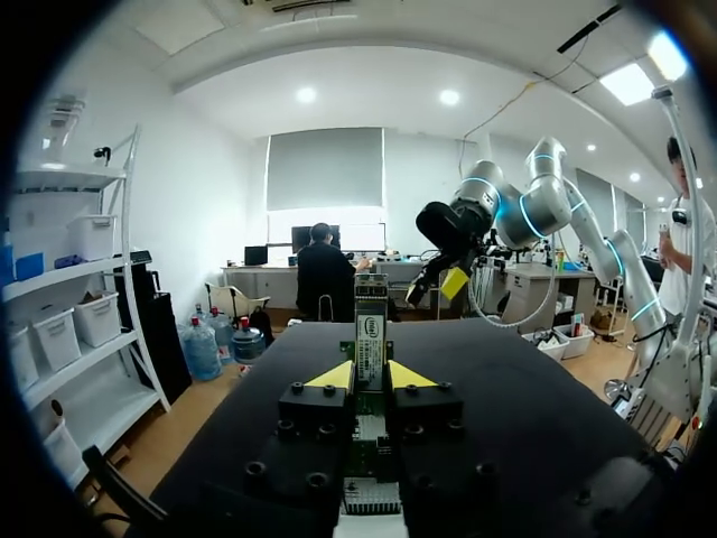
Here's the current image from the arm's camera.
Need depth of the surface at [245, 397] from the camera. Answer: Roughly 0.34 m.
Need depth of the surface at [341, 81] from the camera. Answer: Roughly 1.70 m.
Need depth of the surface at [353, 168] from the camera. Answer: Roughly 2.91 m.
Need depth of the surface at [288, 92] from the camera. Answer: Roughly 1.78 m.
